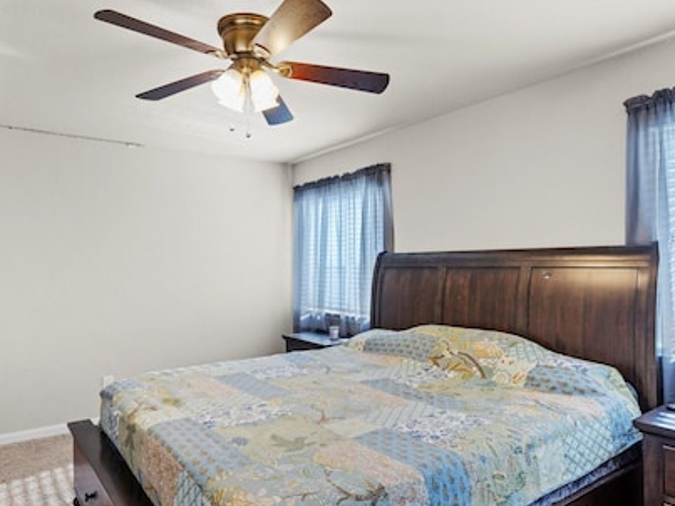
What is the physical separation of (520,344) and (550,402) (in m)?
0.58

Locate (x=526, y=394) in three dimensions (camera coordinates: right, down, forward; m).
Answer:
(0.90, 0.68, 2.37)

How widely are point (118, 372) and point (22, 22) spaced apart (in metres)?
2.96

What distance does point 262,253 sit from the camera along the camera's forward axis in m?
5.21

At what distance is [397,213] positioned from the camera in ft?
13.6

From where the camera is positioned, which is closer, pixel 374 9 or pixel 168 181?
pixel 374 9

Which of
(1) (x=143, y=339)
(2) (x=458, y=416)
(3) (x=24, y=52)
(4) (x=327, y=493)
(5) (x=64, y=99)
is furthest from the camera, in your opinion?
(1) (x=143, y=339)

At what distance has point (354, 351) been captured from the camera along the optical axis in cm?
347

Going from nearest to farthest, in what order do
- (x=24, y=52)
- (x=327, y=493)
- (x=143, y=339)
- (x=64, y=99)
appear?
(x=327, y=493), (x=24, y=52), (x=64, y=99), (x=143, y=339)

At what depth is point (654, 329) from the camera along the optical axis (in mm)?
2504

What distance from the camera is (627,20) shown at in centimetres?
240

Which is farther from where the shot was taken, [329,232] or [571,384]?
[329,232]

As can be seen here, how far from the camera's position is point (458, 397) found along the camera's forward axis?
7.65 feet

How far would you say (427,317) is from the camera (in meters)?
3.62

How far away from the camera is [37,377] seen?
152 inches

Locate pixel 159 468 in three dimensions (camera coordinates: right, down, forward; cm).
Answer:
(-64, 77, 173)

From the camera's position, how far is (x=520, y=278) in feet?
10.2

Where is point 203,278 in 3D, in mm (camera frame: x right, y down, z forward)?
(-1322, 257, 4786)

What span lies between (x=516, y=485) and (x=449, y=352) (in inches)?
47.1

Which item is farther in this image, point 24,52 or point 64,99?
point 64,99

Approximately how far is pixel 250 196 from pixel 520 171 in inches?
110

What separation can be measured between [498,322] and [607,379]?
0.79m

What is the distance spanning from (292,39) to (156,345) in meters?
3.40
